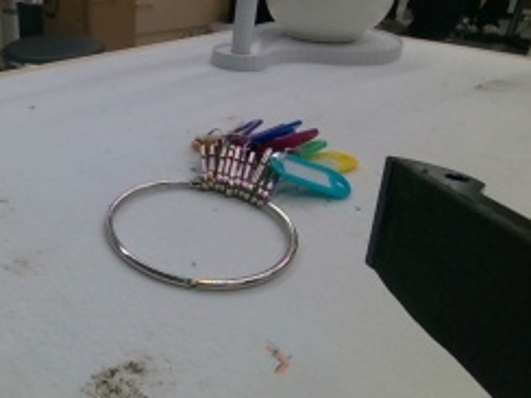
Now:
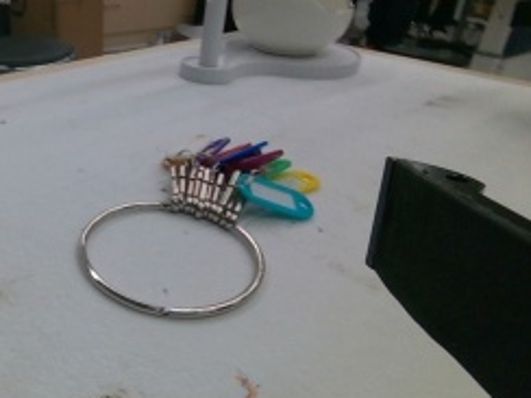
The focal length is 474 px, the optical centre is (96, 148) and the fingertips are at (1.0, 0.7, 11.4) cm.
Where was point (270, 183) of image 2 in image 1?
[305, 162]
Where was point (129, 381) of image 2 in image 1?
[154, 348]
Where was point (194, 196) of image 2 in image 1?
[225, 174]
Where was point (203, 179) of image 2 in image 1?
[234, 157]
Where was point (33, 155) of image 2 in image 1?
[62, 137]
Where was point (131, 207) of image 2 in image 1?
[158, 185]
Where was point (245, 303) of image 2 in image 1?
[277, 277]
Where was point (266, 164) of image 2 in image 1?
[300, 144]
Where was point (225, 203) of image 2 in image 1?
[256, 181]
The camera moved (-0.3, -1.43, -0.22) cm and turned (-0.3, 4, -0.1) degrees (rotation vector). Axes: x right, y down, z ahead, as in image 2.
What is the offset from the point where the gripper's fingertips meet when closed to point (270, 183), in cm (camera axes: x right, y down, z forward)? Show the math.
Same point in image 1: (305, 162)
Lens distortion: small
With the camera's turn undone = (305, 162) rotated by (0.3, -4, 0.1) degrees = (267, 159)
Parallax in y = 159 - 183 = -24 px
Pixels from centre = 159 - 148 = 11 px
Depth = (focal length * move down - pixels from centre * move ahead) / parallax = (474 * (-1.43) - 11 * (-0.22)) / (-24) = (-677.82 - (-2.42)) / (-24) = -675.4 / (-24) = 28.1 cm
Right of the camera = (x - centre x) * depth / focal length = (270 - 96) * 28.1 / 474 = 10.3 cm
Down from the camera = (y - centre y) * depth / focal length = (183 - 148) * 28.1 / 474 = 2.1 cm
Offset = (right, down, depth) - fingertips = (10.3, 2.1, 28.1) - (1.0, 0.7, 11.4) = (9.3, 1.4, 16.7) cm
Is that point where the fingertips would close? no
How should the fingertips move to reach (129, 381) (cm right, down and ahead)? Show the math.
Same point in image 1: (154, 348)
Lens distortion: small
With the camera's turn undone = (154, 348) rotated by (0.3, -4, 0.1) degrees = (120, 344)
Parallax in y = 344 - 381 = -37 px
Pixels from centre = 344 - 148 = 196 px
Depth = (focal length * move down - pixels from centre * move ahead) / parallax = (474 * (-1.43) - 196 * (-0.22)) / (-37) = (-677.82 - (-43.12)) / (-37) = -634.7 / (-37) = 17.2 cm
Right of the camera = (x - centre x) * depth / focal length = (129 - 96) * 17.2 / 474 = 1.2 cm
Down from the camera = (y - centre y) * depth / focal length = (381 - 148) * 17.2 / 474 = 8.5 cm
Offset = (right, down, depth) - fingertips = (1.2, 8.5, 17.2) - (1.0, 0.7, 11.4) = (0.2, 7.8, 5.8) cm
Is that point where the fingertips would close? no
